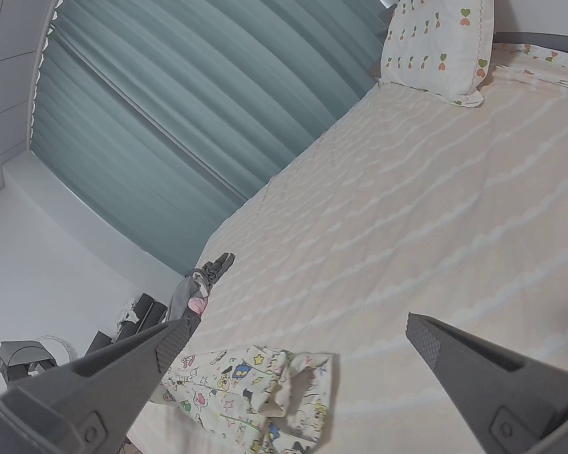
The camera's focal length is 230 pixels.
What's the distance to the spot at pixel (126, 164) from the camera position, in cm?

185.7 centimetres

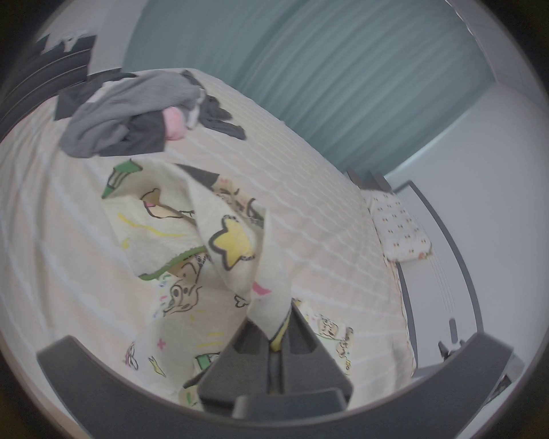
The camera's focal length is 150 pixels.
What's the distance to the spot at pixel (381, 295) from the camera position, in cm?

49.1 centimetres

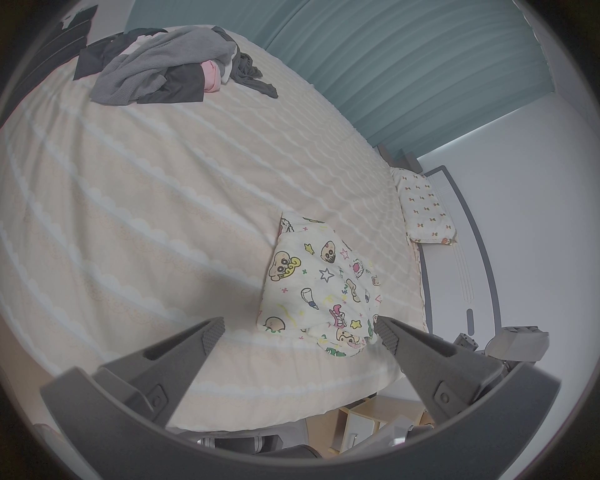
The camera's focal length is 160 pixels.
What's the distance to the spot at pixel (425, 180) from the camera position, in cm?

107.8 centimetres

